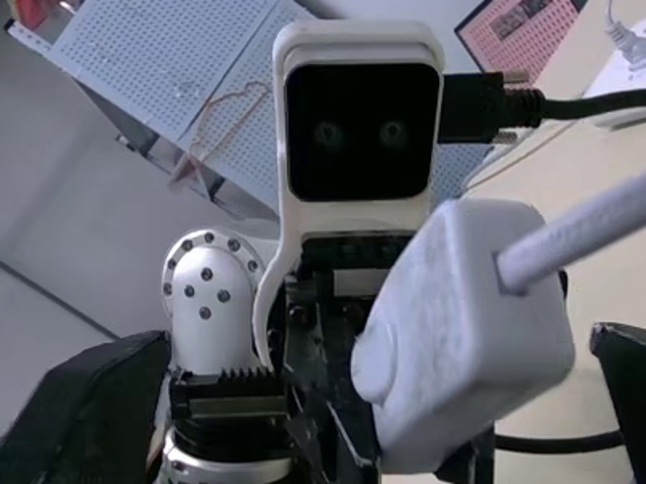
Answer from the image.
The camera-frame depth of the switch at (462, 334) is 0.071 m.
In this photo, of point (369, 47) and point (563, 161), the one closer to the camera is point (369, 47).
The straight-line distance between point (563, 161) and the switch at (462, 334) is 0.555 m.
